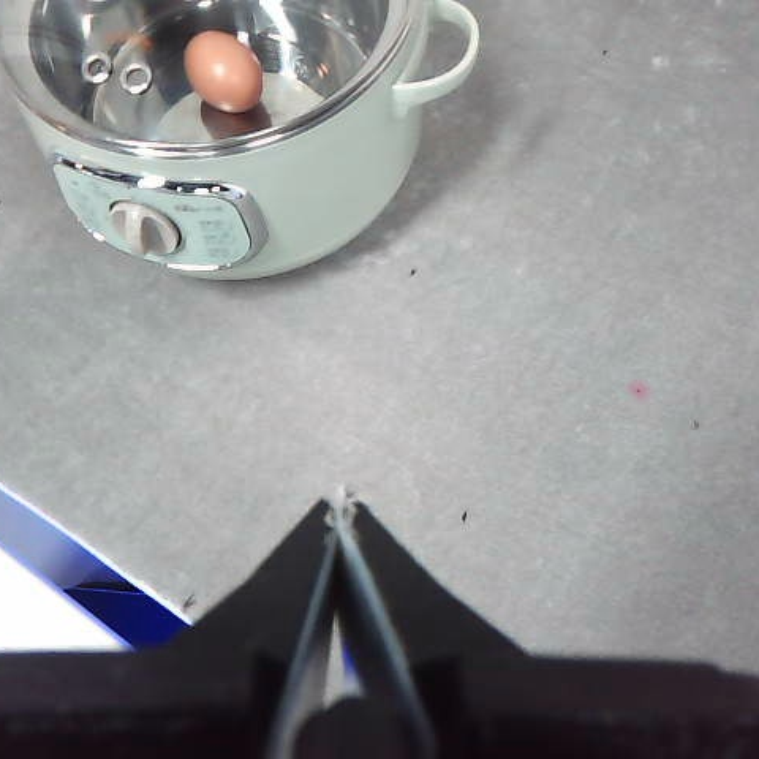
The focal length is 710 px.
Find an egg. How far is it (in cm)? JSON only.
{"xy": [223, 67], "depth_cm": 42.6}
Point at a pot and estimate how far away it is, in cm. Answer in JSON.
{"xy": [201, 190], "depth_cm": 36.5}
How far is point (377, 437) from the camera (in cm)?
42.9
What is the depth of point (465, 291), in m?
0.464
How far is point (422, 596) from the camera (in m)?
0.092
